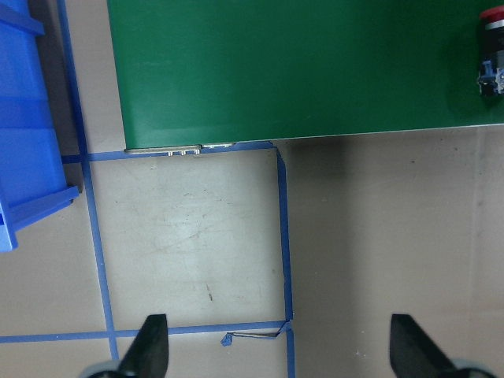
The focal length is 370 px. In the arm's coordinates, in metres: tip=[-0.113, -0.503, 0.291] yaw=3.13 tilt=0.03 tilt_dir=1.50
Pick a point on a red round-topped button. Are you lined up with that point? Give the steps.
Red round-topped button: at (492, 15)
Going straight down, the gripper lands at: (266, 203)
Offset right in the picture ≈ 0.218 m
Offset up in the picture ≈ 0.192 m
Picture right, in the arm's axes = (cos(yaw), sin(yaw)) = (cos(3.13), sin(3.13)) = (-1.000, 0.012)
Picture up, in the arm's axes = (-sin(yaw), cos(yaw)) = (-0.012, -1.000)
Move = offset right × picture right + offset up × picture up = 0.218 × (-1.000, 0.012) + 0.192 × (-0.012, -1.000) = (-0.220, -0.189) m
New position = tip + move = (-0.113, -0.503) + (-0.220, -0.189) = (-0.333, -0.692) m
Distance to move = √((-0.220)² + (-0.189)²) = 0.290 m
Lined up (within 0.02 m)? 0.290 ≥ 0.02, so no
